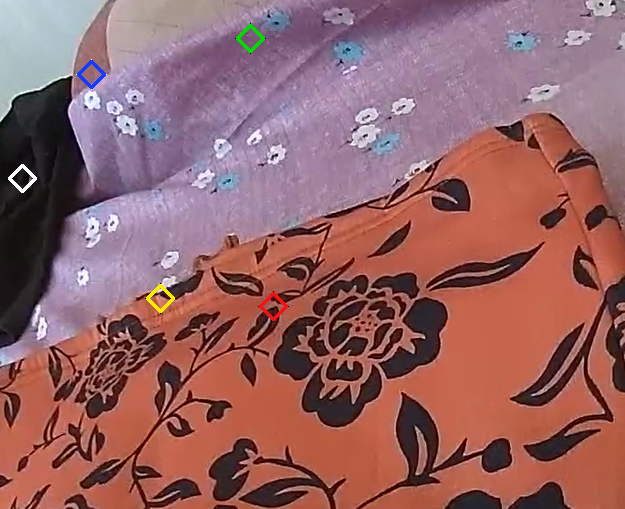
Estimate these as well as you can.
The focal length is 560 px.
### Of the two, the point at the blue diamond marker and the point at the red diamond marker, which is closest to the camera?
That's the point at the red diamond marker.

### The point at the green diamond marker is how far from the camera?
0.491 meters, roughly.

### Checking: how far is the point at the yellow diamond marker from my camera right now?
Its depth is about 0.337 meters.

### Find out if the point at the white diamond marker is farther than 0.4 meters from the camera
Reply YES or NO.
YES

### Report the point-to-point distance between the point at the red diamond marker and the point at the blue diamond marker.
Best guess: 0.445 meters.

